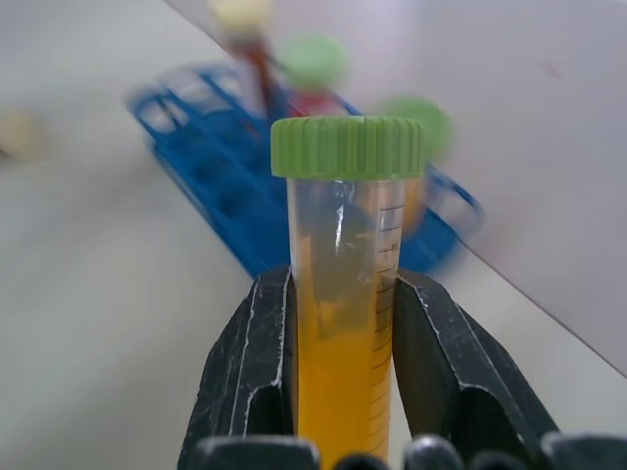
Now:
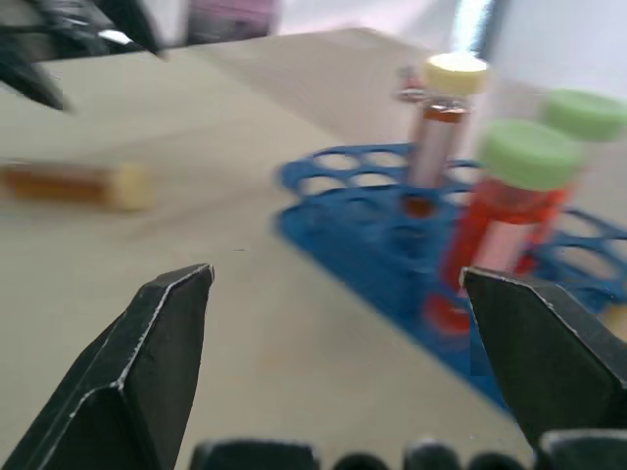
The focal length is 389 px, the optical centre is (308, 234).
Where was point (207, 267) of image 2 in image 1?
on the gripper
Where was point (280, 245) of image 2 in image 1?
[144, 163]
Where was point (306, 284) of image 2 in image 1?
[158, 198]
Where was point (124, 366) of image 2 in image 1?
on the gripper
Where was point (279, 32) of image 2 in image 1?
out of view
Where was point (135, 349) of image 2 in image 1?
on the gripper
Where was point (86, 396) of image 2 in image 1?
on the gripper
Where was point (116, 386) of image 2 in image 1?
on the gripper
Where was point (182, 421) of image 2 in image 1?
on the gripper
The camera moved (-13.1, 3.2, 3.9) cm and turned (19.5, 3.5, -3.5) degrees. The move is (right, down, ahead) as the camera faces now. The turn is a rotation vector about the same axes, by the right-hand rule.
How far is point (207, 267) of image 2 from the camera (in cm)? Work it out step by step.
In image 1: it moves with the camera, so can't triangulate
Estimated depth ≈ 9.3 cm
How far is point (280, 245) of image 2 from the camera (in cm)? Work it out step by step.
In image 1: (144, 163)
Lens distortion: small
With the camera's turn undone = (144, 163) rotated by (-19.5, -3.5, 3.5) degrees = (117, 286)
Shift in x = 117 − 280 = -163 px
Pixels from centre = 117 − 308 = -191 px
Depth = (focal length × move right − pixels from centre × move ahead) / shift = (389 × (-13.1) − (-191) × 3.9) / (-163) = (-5095.9 − (-744.9)) / (-163) = -4351 / (-163) = 26.7 cm
